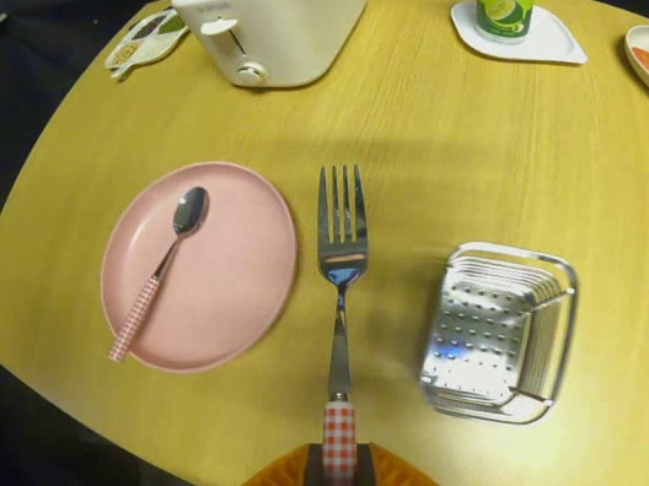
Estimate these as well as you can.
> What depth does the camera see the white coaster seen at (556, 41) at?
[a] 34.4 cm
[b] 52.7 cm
a
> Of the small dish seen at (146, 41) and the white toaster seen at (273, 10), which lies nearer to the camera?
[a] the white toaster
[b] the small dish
a
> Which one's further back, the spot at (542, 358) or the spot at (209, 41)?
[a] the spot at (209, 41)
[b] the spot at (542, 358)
a
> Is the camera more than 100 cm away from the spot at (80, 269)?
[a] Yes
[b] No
b
